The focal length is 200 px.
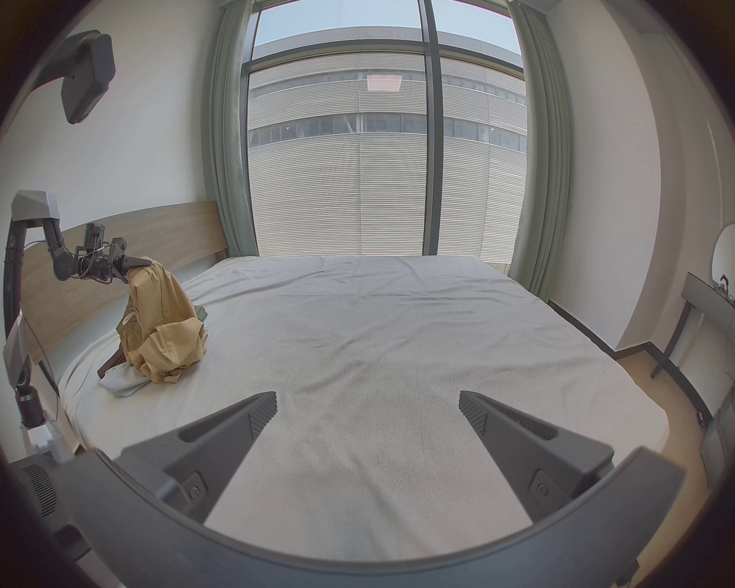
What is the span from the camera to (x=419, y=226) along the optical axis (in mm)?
1450

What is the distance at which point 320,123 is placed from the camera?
1.148 meters

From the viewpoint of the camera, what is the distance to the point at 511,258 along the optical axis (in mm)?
1403

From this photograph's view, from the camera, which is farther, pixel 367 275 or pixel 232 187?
pixel 232 187

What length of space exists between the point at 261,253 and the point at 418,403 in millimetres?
1645

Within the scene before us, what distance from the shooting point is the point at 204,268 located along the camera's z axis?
4.062 feet

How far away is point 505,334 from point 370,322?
41.6 cm

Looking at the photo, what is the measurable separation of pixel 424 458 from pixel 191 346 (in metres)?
0.553

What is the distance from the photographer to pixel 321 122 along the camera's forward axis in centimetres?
114.6

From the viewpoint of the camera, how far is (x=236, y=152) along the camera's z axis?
106.8cm

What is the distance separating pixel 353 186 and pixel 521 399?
58.87 inches

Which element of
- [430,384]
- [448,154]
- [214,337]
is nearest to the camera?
[430,384]

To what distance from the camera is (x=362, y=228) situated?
1459 mm

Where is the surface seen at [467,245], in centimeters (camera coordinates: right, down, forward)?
(76.8, -37.3, 139.9)

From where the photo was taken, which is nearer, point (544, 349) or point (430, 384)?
point (430, 384)

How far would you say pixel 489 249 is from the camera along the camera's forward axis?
1.393 meters

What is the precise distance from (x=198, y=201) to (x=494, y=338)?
1827mm

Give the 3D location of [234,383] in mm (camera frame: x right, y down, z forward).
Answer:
(-307, 204, 381)

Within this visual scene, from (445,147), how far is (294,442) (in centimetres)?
166.1

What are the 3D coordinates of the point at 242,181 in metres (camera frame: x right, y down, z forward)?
(-0.915, -0.833, 1.188)

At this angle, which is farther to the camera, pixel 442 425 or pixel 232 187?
pixel 232 187

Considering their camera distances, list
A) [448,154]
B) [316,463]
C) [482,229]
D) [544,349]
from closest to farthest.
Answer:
[316,463] → [544,349] → [448,154] → [482,229]

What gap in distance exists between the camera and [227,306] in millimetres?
702
